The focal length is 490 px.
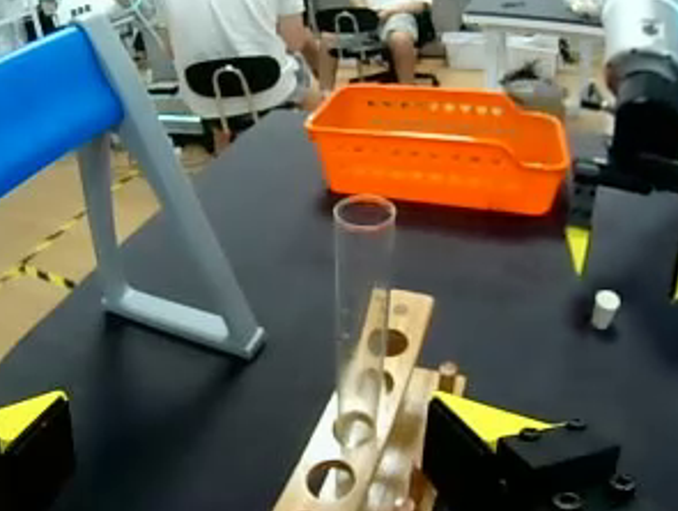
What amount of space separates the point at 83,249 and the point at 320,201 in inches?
66.49

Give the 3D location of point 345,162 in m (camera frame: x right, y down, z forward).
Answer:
(0.009, -0.103, 0.540)

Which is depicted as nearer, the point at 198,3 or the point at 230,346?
the point at 230,346

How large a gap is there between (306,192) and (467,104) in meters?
0.24

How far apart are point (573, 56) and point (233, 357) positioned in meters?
3.83

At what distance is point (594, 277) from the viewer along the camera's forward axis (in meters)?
0.43

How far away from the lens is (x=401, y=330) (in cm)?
28.2

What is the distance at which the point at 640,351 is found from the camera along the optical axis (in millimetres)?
349

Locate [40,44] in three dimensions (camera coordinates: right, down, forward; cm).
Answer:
(-16.5, -11.9, 21.9)

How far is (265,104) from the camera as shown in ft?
5.08

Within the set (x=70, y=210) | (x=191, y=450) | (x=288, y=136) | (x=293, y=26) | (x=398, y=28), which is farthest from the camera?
(x=398, y=28)

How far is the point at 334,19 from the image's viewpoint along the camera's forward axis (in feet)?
8.16

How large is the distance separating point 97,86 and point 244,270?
0.830 ft

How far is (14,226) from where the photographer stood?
2.10 metres

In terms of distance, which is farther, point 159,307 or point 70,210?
point 70,210

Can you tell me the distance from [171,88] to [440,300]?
100.92 inches

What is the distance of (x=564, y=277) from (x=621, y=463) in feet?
0.64

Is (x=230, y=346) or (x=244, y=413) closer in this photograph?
(x=244, y=413)

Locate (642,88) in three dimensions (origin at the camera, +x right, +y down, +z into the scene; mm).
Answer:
(240, -118, 307)

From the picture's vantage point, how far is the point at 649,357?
0.34 meters

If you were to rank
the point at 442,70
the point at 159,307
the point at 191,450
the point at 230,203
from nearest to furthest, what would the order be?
the point at 191,450
the point at 159,307
the point at 230,203
the point at 442,70

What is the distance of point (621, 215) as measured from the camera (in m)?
0.50

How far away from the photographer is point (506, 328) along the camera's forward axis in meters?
0.39
